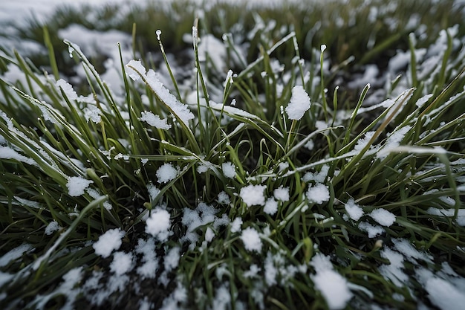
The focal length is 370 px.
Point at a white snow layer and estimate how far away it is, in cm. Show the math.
Position in the image: (160, 91)
Endpoints: (129, 61), (191, 119)
Size in the image = √((191 - 129)² + (119 - 61)²) = 85 px
Real size ≈ 4.0 cm
Depth = focal length · real size / size in the image = 370 · 4.0 / 85 = 17.4 cm
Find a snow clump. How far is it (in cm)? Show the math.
Position in the image: (298, 103)
Endpoints: (294, 119), (301, 86)
Size in the image = √((301 - 294)² + (119 - 86)²) = 34 px
Real size ≈ 1.6 cm
Depth = focal length · real size / size in the image = 370 · 1.6 / 34 = 17.4 cm
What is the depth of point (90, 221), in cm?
17.4
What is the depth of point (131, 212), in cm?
18.5
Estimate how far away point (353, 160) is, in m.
0.17
